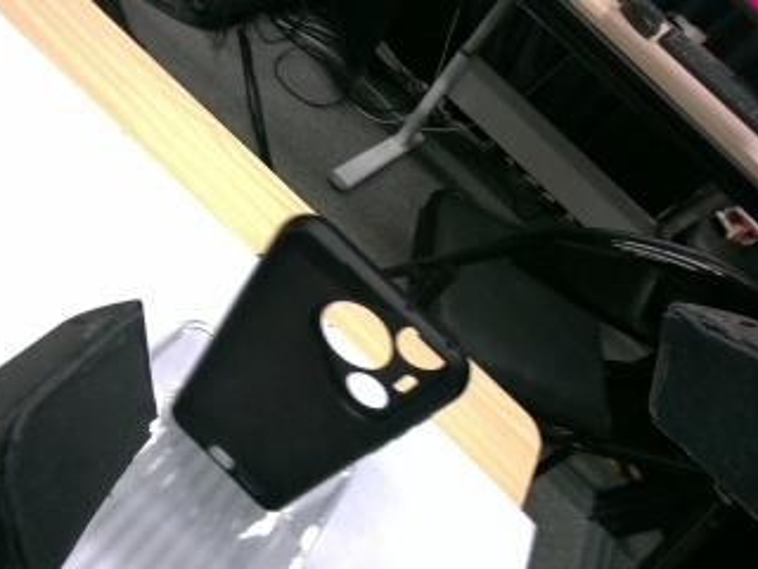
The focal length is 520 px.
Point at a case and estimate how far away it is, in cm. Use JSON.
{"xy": [290, 382], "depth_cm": 20.7}
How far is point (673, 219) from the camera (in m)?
1.55
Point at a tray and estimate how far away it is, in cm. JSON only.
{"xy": [174, 499], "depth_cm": 25.3}
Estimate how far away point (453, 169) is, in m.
1.85
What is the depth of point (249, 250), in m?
0.36
